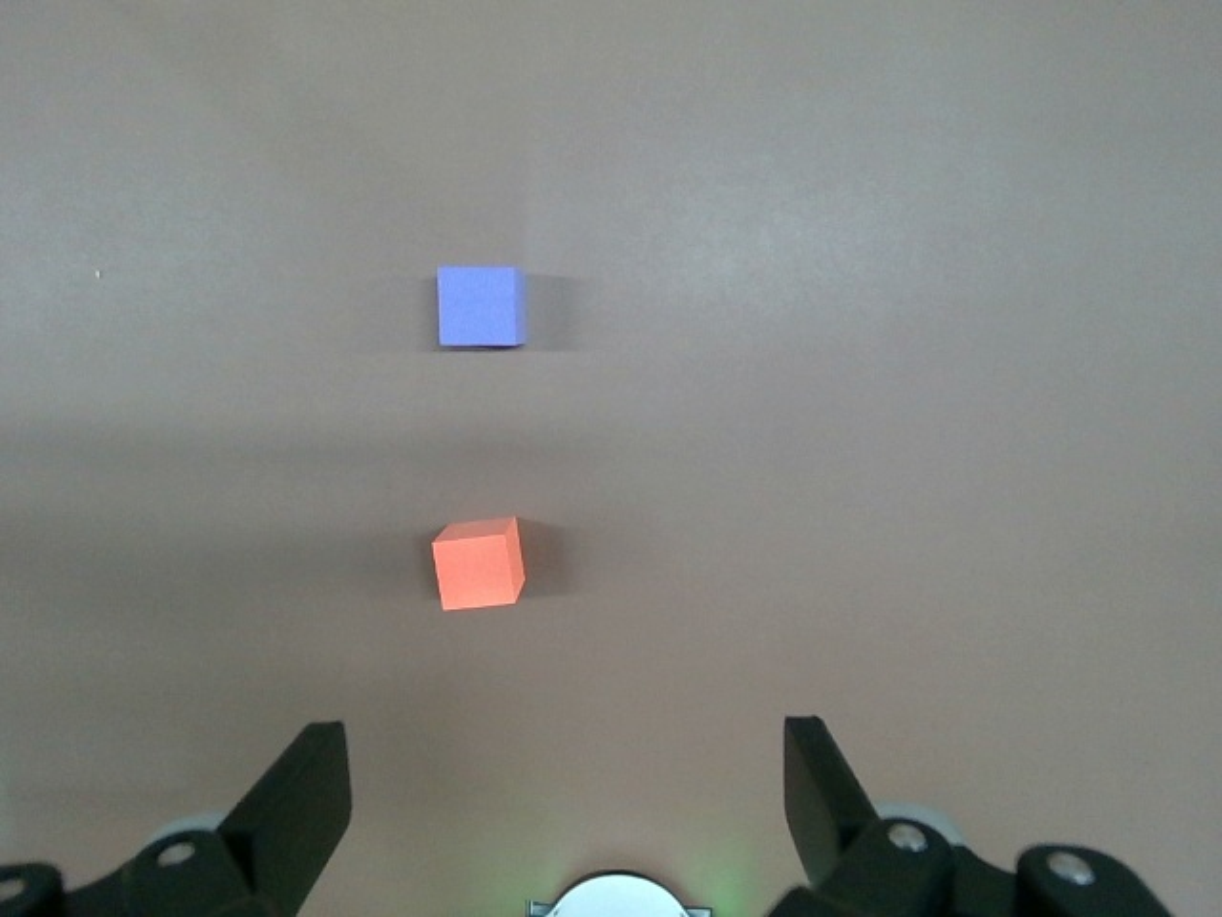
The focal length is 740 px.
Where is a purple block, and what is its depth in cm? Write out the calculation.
Location: (476, 306)
Opposite edges: (481, 266), (481, 346)
Size in the image = 346 - 266 = 80 px
Real size ≈ 6.1 cm
Distance = focal length × real size / size in the image = 740 × 6.1 / 80 = 56.4 cm
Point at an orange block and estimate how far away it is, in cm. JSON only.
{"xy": [476, 566], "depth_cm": 60.8}
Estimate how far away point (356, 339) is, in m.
0.637
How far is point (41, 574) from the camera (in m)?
0.686
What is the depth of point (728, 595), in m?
0.675
